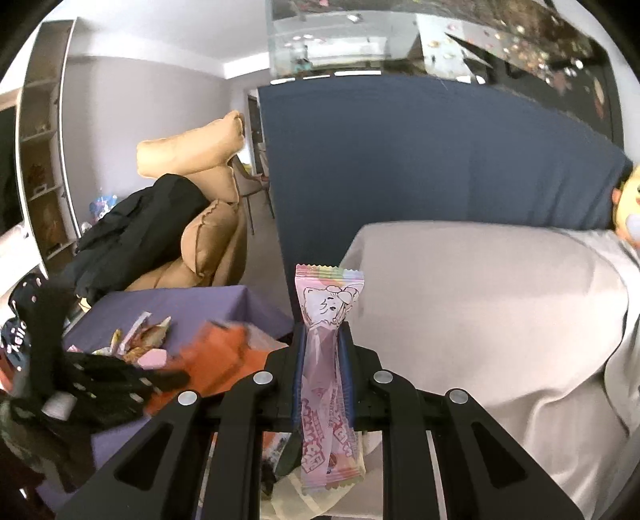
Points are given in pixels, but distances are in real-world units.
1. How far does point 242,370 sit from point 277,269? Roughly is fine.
I'd say 1695 mm.
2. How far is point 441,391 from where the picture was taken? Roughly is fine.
218 mm, roughly.
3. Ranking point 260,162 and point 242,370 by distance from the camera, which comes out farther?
That's point 260,162.
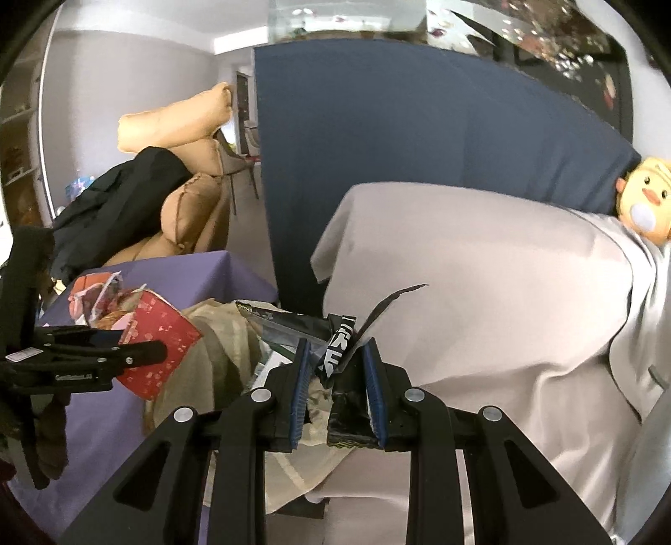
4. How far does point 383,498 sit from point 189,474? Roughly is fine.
I'd say 238 mm.
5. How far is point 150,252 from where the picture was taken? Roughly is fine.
578 mm, roughly.
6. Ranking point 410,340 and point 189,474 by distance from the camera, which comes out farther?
That's point 410,340.
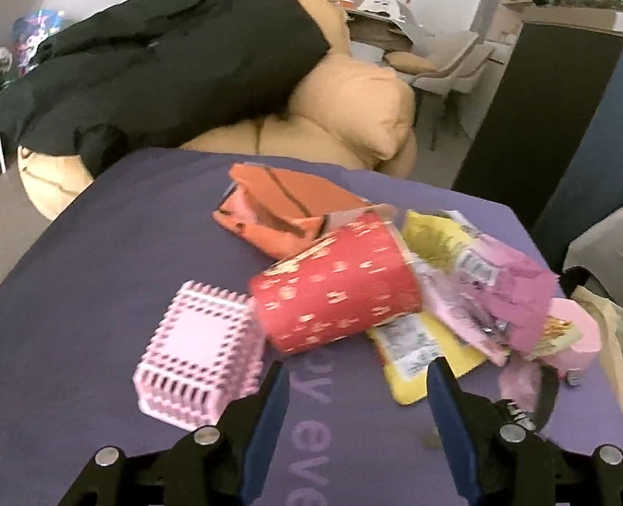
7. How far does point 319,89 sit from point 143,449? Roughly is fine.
I'd say 590 mm.
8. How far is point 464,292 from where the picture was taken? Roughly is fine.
209 mm, roughly.
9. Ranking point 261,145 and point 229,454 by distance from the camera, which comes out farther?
That's point 261,145.
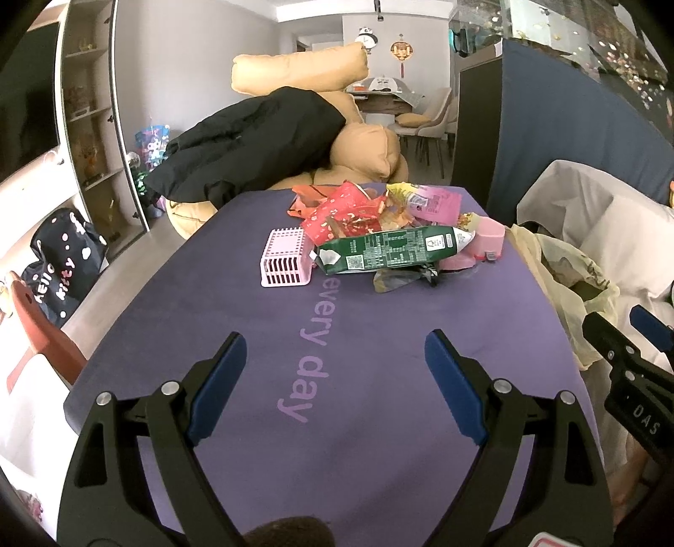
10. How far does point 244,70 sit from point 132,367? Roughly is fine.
I'd say 1241 mm.
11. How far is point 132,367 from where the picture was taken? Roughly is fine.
198 mm, roughly.
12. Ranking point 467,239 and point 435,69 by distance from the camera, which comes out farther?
That's point 435,69.
